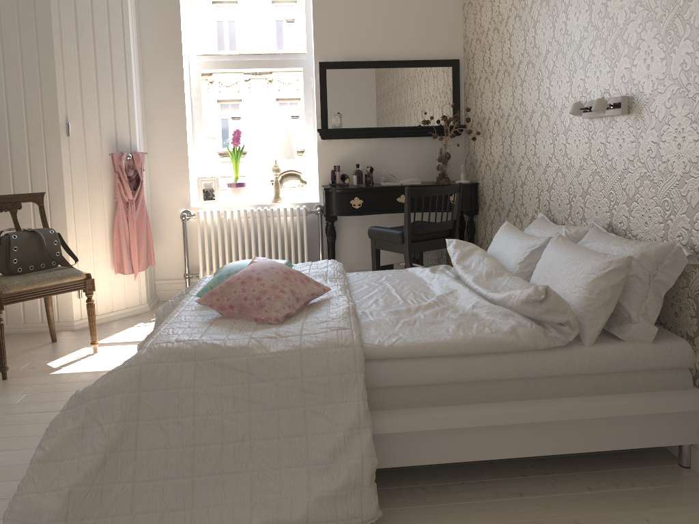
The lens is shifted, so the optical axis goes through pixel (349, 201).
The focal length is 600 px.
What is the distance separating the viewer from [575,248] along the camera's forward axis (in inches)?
87.7

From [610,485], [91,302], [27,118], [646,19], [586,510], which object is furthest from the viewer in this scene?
[27,118]

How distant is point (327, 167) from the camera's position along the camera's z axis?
4.53 meters

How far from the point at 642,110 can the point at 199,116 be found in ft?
10.9

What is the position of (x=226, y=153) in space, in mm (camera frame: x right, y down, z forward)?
(-956, -376, 4701)

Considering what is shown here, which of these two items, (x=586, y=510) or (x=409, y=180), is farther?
(x=409, y=180)

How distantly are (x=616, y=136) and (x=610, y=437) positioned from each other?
3.78 feet

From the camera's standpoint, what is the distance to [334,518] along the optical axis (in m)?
1.65

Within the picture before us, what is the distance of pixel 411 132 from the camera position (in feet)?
14.8

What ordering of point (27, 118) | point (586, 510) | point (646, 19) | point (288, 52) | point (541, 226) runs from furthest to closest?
1. point (288, 52)
2. point (27, 118)
3. point (541, 226)
4. point (646, 19)
5. point (586, 510)

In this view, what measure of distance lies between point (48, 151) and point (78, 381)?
1.51m

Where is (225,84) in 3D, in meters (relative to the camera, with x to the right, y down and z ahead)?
(-0.96, -0.91, 4.66)

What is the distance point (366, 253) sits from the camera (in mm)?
4610

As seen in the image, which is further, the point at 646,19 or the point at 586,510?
the point at 646,19

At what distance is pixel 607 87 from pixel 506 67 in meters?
1.22

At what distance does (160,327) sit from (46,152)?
2154 millimetres

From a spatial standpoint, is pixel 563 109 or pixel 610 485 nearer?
pixel 610 485

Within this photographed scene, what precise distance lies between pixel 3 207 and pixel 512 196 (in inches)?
116

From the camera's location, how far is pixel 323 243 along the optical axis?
15.0ft

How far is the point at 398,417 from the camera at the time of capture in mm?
1836

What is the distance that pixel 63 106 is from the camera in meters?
3.72

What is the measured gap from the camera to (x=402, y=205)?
4222 mm

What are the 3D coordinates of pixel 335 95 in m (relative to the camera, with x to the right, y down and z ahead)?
(-0.10, -0.79, 4.48)
